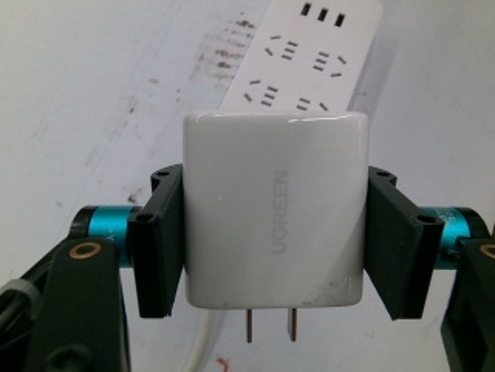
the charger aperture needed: 1.9 inches
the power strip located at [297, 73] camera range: 9.8 inches
